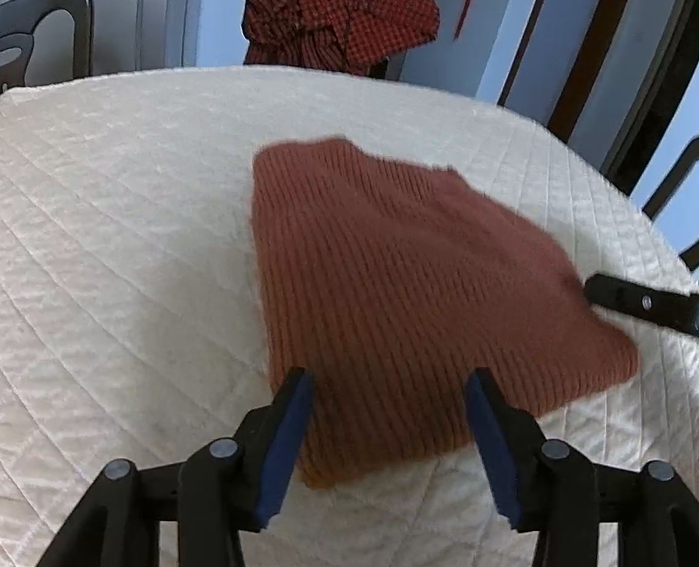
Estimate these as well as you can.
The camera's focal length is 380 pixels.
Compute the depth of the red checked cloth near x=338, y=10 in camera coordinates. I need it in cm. Around 69.6 cm.
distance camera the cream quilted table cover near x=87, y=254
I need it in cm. 18.5 cm, roughly.
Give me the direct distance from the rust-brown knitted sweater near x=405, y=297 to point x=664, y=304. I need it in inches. Just about 4.9 in.
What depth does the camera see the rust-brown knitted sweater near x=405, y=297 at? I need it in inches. It's 6.0 in away.
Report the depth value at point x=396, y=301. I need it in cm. Its depth is about 15.0 cm.
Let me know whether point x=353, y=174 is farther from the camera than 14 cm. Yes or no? yes
